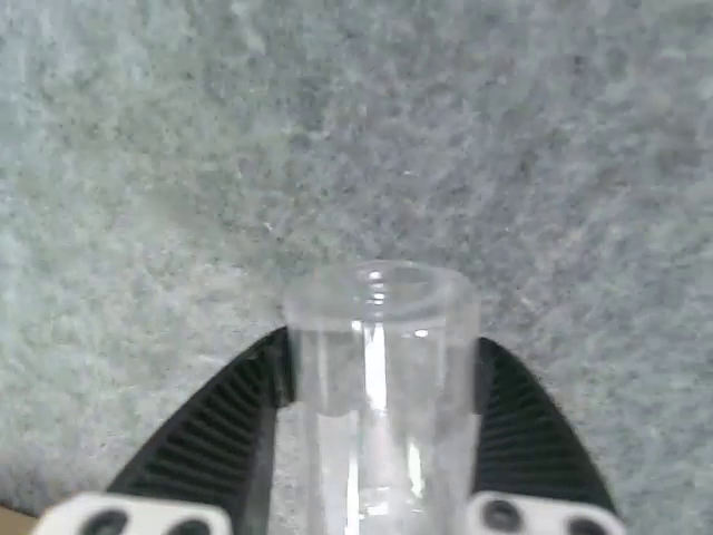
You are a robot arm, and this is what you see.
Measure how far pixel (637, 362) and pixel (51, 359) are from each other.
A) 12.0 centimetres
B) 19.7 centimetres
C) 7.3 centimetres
B

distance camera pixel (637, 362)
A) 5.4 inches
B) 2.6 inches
A

